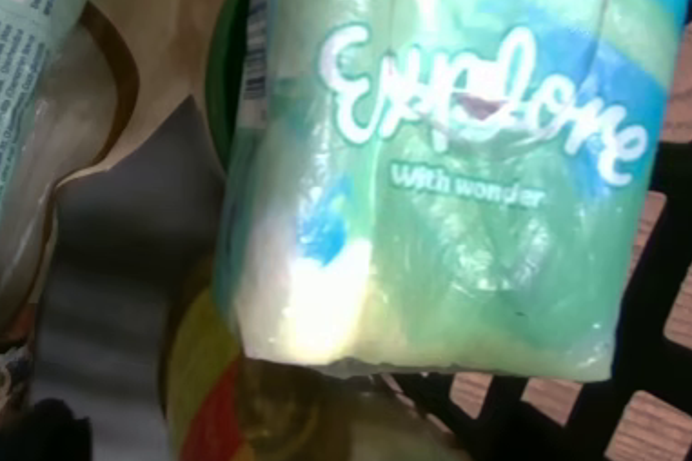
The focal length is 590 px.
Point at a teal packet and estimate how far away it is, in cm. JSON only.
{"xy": [467, 24], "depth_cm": 6.4}
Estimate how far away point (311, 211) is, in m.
0.07
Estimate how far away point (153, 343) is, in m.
0.18
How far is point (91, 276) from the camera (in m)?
0.17
